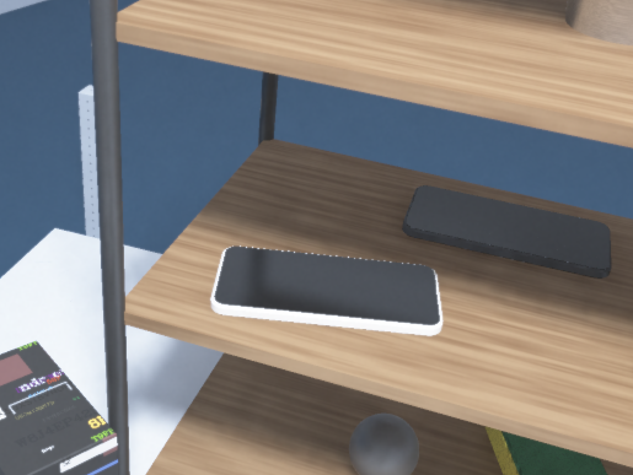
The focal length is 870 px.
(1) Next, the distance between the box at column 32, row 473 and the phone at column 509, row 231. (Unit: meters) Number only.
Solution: 0.388
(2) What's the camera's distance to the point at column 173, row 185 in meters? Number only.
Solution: 2.579
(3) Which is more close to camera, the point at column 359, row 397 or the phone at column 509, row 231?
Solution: phone at column 509, row 231
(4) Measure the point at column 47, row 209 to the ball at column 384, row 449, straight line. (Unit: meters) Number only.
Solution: 1.923
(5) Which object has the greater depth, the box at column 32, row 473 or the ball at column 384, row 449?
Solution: ball
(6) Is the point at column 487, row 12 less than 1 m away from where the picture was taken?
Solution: Yes
